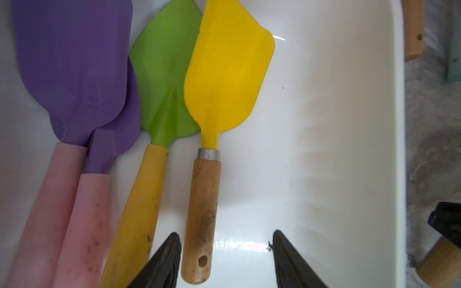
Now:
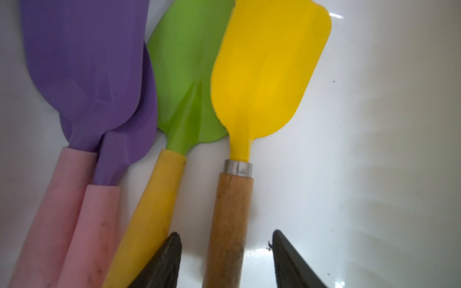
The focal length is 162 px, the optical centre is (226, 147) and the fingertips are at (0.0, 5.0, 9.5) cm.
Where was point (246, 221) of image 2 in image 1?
[216, 194]
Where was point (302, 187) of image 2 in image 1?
[260, 169]
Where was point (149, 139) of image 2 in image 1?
[134, 134]
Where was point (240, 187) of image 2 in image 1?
[211, 169]
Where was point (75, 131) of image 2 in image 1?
[67, 128]
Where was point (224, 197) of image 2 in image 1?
[198, 177]
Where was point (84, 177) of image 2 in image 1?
[77, 167]
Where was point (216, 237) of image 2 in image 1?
[193, 208]
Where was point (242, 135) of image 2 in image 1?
[211, 128]
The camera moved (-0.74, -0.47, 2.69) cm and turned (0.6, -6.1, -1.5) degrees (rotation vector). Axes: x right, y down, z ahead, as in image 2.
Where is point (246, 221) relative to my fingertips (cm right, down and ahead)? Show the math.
Match in image 1: (216, 194)
Lens distortion: small
With the camera's turn undone = (216, 194) rotated by (-0.6, 6.1, 1.5) degrees = (232, 196)
Parallax in y = 196 − 221 = -25 px
Pixels from centre = 196 − 147 = 49 px
Depth = (focal length × move down − pixels from centre × move ahead) ÷ parallax = (162 × (-0.47) − 49 × 2.69) ÷ (-25) = (-76.14 − 131.81) ÷ (-25) = -207.95 ÷ (-25) = 8.3 cm
Right of the camera ≈ 1.0 cm
Down from the camera ≈ 3.6 cm
From the fingertips = (right, down, depth) − fingertips = (1.0, 3.6, 8.3) − (0.0, 5.0, 9.5) = (1.0, -1.4, -1.2) cm
Between the fingers? no
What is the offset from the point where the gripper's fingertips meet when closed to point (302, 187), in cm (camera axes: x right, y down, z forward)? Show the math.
Match in image 1: (260, 169)
Lens distortion: small
With the camera's turn undone = (260, 169) rotated by (-0.6, 6.1, 1.5) degrees = (278, 173)
Parallax in x = 278 − 302 = -24 px
Pixels from centre = 278 − 226 = 52 px
Depth = (focal length × move right − pixels from centre × move ahead) ÷ parallax = (162 × (-0.74) − 52 × 2.69) ÷ (-24) = (-119.88 − 139.88) ÷ (-24) = -259.76 ÷ (-24) = 10.8 cm
Right of the camera ≈ 5.1 cm
Down from the camera ≈ 2.5 cm
From the fingertips = (right, down, depth) − fingertips = (5.1, 2.5, 10.8) − (0.0, 5.0, 9.5) = (5.1, -2.5, 1.3) cm
Between the fingers? no
